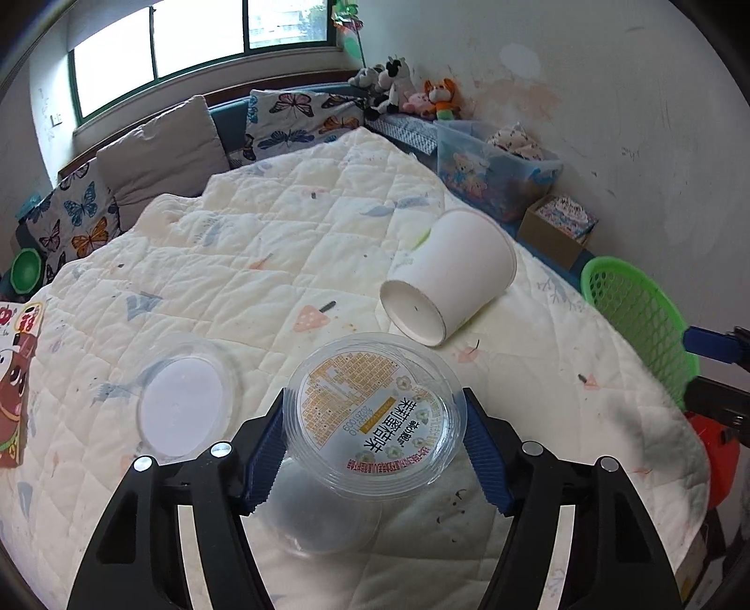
The width of the white paper cup located at (464, 263) is 2.2 inches.
